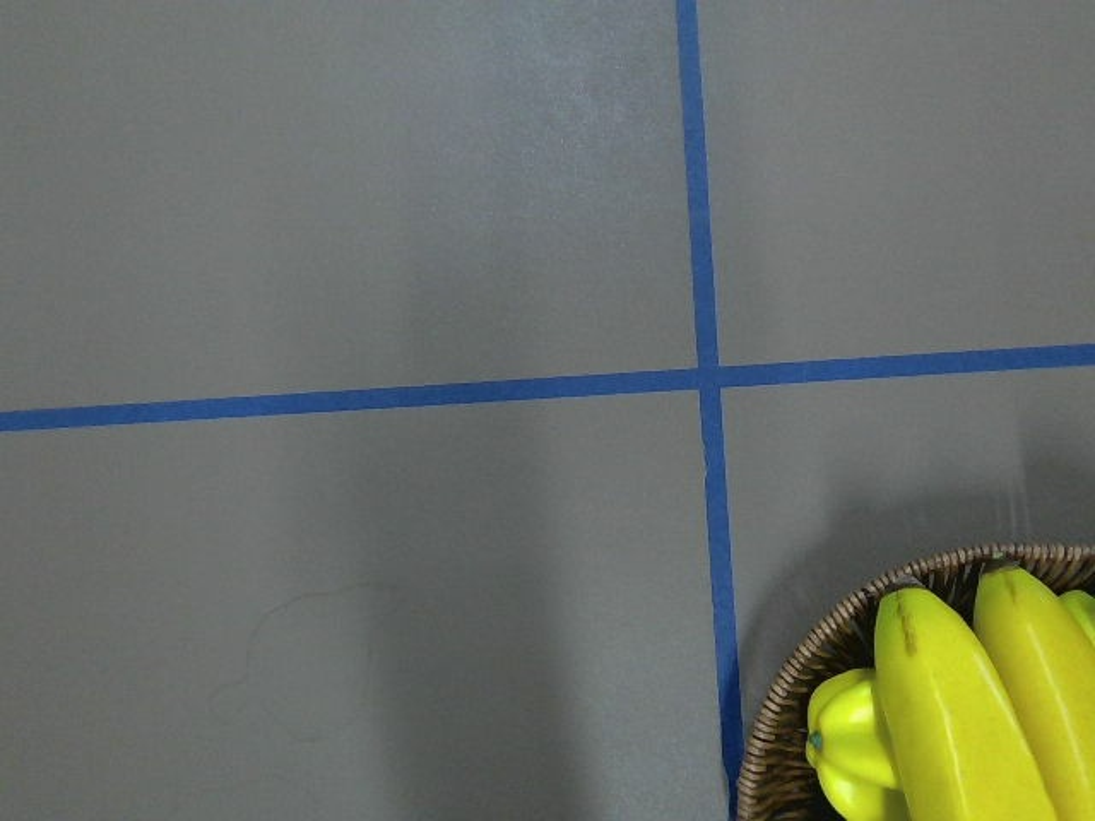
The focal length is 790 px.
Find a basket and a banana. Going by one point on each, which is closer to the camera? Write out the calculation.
Basket: pixel (777, 782), depth ≈ 33.3 cm
Banana: pixel (967, 768), depth ≈ 25.7 cm
Depths: 25.7 < 33.3
Answer: banana
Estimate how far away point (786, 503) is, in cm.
36.9
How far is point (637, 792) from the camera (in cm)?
36.7
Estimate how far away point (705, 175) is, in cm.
38.1
